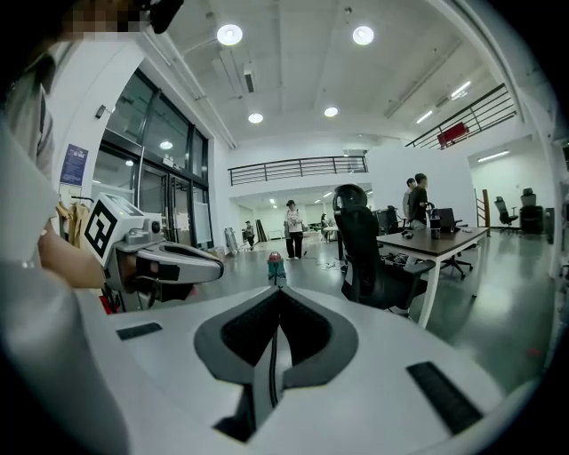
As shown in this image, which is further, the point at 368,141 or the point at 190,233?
the point at 368,141

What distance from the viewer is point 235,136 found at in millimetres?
5296

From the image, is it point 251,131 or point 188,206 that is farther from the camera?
point 251,131

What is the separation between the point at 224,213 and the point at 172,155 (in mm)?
2727

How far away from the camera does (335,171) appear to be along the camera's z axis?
18.252 feet

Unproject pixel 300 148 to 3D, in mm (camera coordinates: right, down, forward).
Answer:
(912, -3331, 5618)

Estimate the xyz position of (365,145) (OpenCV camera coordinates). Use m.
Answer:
(4.345, -3.939, 5.648)

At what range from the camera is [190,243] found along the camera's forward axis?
3.26m

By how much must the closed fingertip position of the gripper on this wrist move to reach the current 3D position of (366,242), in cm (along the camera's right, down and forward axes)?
(49.7, 6.1, 58.0)

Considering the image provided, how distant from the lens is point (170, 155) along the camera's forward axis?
2712 mm

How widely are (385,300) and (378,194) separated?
18.459 feet

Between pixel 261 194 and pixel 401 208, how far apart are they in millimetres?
5355

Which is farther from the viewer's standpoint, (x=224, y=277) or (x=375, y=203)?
(x=375, y=203)

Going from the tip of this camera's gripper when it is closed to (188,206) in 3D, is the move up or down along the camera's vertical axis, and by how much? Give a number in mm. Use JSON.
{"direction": "up", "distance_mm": 491}

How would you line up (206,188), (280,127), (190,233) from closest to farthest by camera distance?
1. (190,233)
2. (206,188)
3. (280,127)

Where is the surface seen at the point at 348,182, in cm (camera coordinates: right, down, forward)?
(296.5, -175.1, 544.3)

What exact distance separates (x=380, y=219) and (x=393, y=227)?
641mm

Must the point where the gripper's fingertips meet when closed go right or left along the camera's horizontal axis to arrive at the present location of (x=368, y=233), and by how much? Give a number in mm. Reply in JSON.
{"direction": "right", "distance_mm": 483}

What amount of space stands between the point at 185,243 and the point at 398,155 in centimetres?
705.0

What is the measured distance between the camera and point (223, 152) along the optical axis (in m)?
5.14

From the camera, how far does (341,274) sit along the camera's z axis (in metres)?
2.26

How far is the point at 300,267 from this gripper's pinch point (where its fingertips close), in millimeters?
3057

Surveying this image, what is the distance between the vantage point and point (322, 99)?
429.0 centimetres

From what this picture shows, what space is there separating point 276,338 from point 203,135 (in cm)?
598.6

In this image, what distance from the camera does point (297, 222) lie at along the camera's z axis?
12.158 ft

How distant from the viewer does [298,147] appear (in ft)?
18.43

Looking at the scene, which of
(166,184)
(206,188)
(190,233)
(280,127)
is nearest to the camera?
(166,184)
